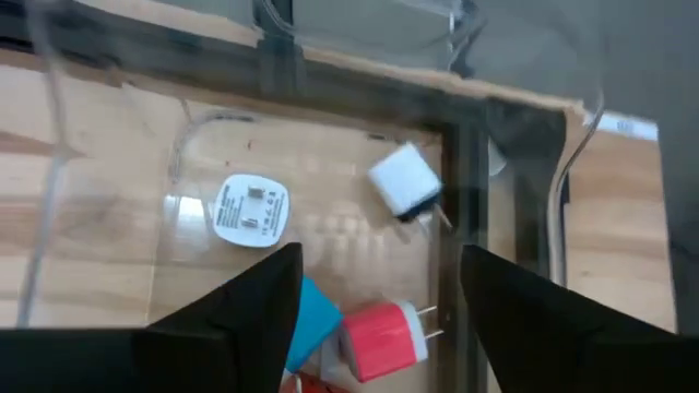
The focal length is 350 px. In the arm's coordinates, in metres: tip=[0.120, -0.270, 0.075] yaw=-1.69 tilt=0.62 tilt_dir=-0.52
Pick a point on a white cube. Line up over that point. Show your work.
White cube: pixel (406, 180)
Spot straight below the gripper: (327, 264)
Offset right in the image ≈ 0.043 m
Offset up in the image ≈ 0.047 m
Image right, in the arm's axes = (cos(yaw), sin(yaw)) = (cos(-1.69), sin(-1.69)) = (-0.119, -0.993)
Image up, in the arm's axes = (-sin(yaw), cos(yaw)) = (0.993, -0.119)
Move = offset right × image right + offset up × image up = 0.043 × (-0.119, -0.993) + 0.047 × (0.993, -0.119) = (0.042, -0.048) m
New position = tip + move = (0.120, -0.270) + (0.042, -0.048) = (0.162, -0.318) m
Length of the move = √(0.042² + (-0.048)²) = 0.064 m
Lined up to begin with (within 0.02 m)? 0.064 ≥ 0.02, so no
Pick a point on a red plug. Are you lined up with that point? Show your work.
Red plug: pixel (384, 337)
Spot straight below the gripper: (327, 264)
Offset right in the image ≈ 0.020 m
Offset up in the image ≈ -0.033 m
Image right, in the arm's axes = (cos(yaw), sin(yaw)) = (cos(-1.69), sin(-1.69)) = (-0.119, -0.993)
Image up, in the arm's axes = (-sin(yaw), cos(yaw)) = (0.993, -0.119)
Move = offset right × image right + offset up × image up = 0.020 × (-0.119, -0.993) + (-0.033) × (0.993, -0.119) = (-0.035, -0.016) m
New position = tip + move = (0.120, -0.270) + (-0.035, -0.016) = (0.085, -0.286) m
Length of the move = √((-0.035)² + (-0.016)²) = 0.038 m
Lined up (within 0.02 m)? 0.038 ≥ 0.02, so no
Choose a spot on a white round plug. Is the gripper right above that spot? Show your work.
White round plug: pixel (249, 211)
Spot straight below the gripper: (327, 264)
Offset right in the image ≈ -0.042 m
Offset up in the image ≈ 0.020 m
Image right, in the arm's axes = (cos(yaw), sin(yaw)) = (cos(-1.69), sin(-1.69)) = (-0.119, -0.993)
Image up, in the arm's axes = (-sin(yaw), cos(yaw)) = (0.993, -0.119)
Move = offset right × image right + offset up × image up = -0.042 × (-0.119, -0.993) + 0.020 × (0.993, -0.119) = (0.025, 0.039) m
New position = tip + move = (0.120, -0.270) + (0.025, 0.039) = (0.145, -0.231) m
Length of the move = √(0.025² + 0.039²) = 0.046 m
Lined up (within 0.02 m)? 0.046 ≥ 0.02, so no
